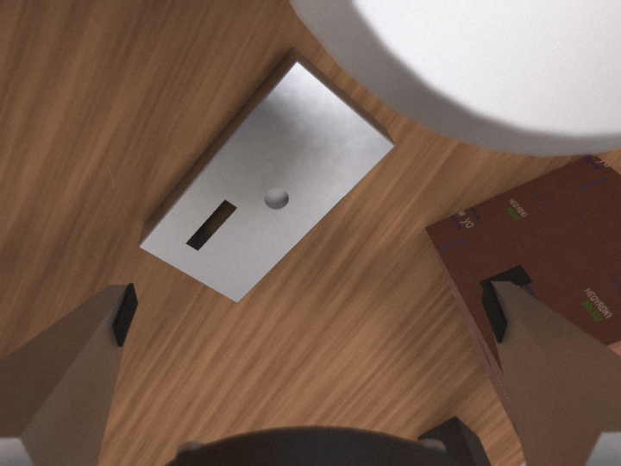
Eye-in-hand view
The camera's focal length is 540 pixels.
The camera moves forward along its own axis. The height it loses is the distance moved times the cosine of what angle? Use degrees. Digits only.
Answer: 34
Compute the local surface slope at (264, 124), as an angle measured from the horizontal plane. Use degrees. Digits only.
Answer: 0
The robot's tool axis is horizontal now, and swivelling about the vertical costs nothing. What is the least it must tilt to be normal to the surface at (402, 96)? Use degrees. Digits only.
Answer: 45
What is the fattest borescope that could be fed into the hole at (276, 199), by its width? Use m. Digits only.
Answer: 0.008
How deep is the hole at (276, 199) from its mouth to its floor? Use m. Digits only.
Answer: 0.003
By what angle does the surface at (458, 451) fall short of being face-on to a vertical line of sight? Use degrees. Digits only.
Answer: 90
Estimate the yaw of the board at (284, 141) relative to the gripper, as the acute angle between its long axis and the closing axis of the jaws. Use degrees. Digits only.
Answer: 48
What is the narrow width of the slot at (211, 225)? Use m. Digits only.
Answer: 0.005
